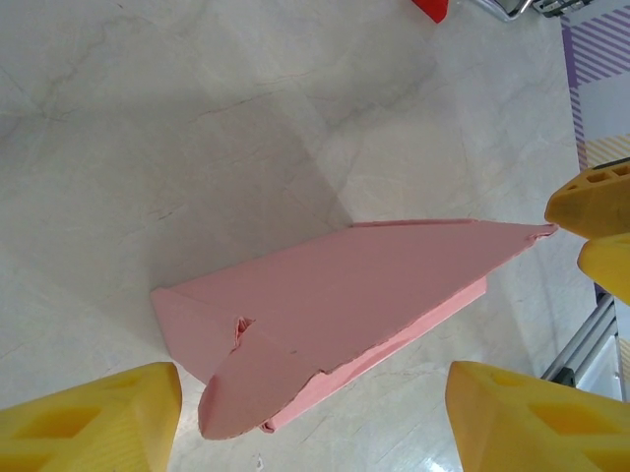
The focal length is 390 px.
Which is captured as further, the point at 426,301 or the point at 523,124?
the point at 523,124

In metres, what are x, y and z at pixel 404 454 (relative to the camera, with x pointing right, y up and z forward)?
(0.082, -0.187, 0.330)

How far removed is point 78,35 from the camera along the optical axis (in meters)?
0.19

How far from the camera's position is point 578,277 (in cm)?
56.6

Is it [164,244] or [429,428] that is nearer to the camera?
[164,244]

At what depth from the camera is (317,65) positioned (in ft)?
0.90

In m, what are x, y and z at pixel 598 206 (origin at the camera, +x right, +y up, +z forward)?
(0.155, 0.017, 0.205)

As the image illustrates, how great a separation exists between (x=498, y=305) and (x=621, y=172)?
0.805ft

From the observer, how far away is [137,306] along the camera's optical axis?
0.20 metres

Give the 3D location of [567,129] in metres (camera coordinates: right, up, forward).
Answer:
(0.364, 0.152, 0.539)

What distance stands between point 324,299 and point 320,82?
7.31 inches

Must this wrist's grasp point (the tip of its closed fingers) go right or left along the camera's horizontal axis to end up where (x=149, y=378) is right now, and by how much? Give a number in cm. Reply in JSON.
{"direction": "left", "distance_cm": 3.4}

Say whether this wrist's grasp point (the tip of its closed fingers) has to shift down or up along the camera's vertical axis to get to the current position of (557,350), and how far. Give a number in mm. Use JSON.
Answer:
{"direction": "down", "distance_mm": 119}

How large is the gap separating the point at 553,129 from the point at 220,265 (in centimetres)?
49.9

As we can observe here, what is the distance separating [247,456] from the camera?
0.24m

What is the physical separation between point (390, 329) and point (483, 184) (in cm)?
34.6

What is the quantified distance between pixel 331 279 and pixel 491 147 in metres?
0.33

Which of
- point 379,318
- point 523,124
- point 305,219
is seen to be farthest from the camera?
point 523,124

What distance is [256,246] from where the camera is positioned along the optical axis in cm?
24.5

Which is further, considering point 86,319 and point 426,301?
point 86,319

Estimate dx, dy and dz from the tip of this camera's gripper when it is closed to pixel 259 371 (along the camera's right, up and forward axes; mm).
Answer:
(-15, -2, 15)

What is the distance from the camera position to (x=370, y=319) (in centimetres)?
12.2

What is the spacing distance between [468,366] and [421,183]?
0.28m

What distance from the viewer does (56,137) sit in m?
0.18

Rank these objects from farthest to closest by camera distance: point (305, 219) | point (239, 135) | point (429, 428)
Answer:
point (429, 428), point (305, 219), point (239, 135)

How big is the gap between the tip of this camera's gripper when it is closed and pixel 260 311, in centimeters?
5.7

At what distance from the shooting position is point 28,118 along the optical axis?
174mm
